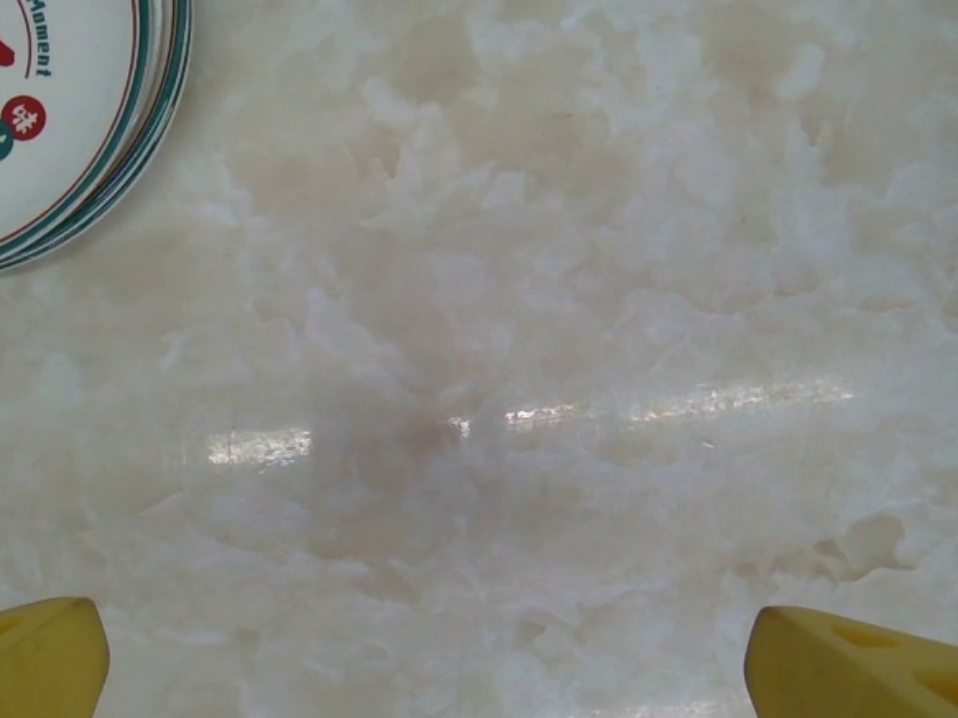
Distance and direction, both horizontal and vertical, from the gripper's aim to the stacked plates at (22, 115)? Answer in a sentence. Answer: Translate 15 centimetres to the left and 6 centimetres up.
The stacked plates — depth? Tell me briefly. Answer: Estimated at 23 centimetres.
